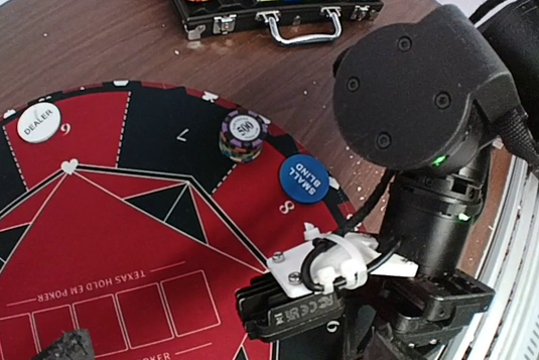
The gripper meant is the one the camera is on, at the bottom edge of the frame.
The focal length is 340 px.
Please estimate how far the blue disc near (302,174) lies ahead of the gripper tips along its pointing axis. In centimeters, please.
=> 21.7 cm
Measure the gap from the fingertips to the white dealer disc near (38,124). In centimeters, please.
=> 29.9 cm
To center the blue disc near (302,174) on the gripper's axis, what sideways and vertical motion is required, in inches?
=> right: 2.6 in; down: 1.5 in
